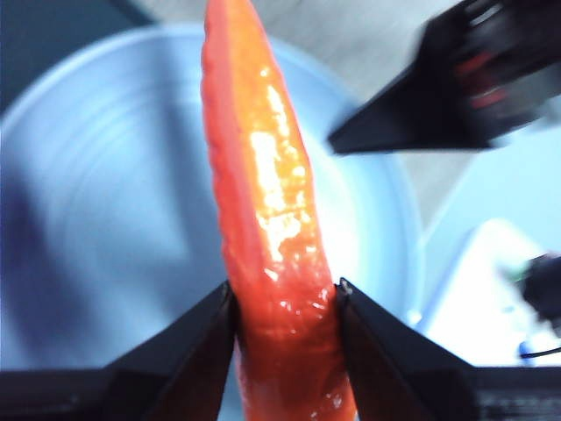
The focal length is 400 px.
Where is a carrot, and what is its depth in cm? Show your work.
Pixel: (263, 211)
Edges: (219, 221), (315, 204)
Span in the image = sqrt((315 - 219)^2 + (221 - 204)^2) = 97 px
Real span ≈ 3.3 cm
Distance from the camera = focal length * real span / span in the image = 400 * 3.3 / 97 = 13.6 cm
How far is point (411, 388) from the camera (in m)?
0.081
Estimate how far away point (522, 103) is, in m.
0.178
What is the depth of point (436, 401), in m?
0.076
